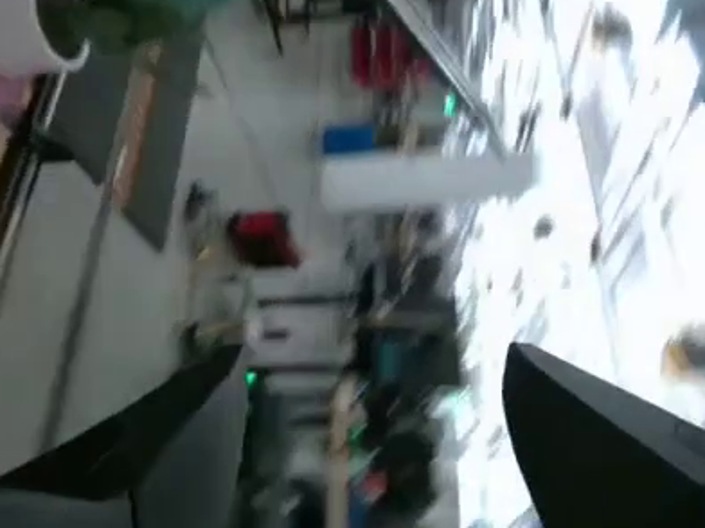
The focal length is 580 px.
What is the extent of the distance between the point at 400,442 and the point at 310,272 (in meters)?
1.446

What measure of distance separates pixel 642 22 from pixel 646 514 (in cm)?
439.4

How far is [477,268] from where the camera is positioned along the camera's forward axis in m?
4.291

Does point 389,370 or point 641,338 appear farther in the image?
point 389,370

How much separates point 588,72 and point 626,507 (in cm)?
449.6

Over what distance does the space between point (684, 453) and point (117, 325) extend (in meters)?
2.573

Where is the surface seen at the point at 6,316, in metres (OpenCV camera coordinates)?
(-1.079, 0.165, 1.752)

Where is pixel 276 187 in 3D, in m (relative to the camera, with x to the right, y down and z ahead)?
(-0.658, -0.648, 4.973)

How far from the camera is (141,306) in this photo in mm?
2616

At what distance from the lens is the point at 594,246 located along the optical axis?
3.791 meters

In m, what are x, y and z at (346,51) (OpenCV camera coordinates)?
(-0.068, -2.023, 5.587)

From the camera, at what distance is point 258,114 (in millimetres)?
4620

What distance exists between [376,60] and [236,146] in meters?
2.062

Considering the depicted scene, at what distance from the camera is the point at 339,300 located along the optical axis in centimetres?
422.8

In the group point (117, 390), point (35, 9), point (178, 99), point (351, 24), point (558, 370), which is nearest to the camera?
point (558, 370)

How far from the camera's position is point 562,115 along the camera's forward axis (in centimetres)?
423.3

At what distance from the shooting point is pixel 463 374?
12.643 feet

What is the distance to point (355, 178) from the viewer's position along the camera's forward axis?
487.1 cm

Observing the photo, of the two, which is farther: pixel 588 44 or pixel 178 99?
pixel 588 44

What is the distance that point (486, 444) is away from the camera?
361.6 centimetres

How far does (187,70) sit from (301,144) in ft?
7.009

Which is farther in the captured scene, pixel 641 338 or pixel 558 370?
pixel 641 338

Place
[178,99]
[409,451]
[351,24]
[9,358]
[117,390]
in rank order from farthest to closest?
[351,24], [409,451], [178,99], [117,390], [9,358]
